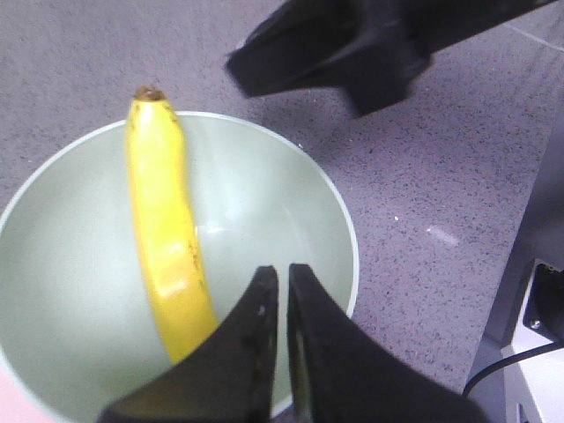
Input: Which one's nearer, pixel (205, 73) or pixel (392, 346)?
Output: pixel (392, 346)
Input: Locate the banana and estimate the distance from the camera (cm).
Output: (163, 229), 27 cm
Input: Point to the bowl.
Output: (256, 195)
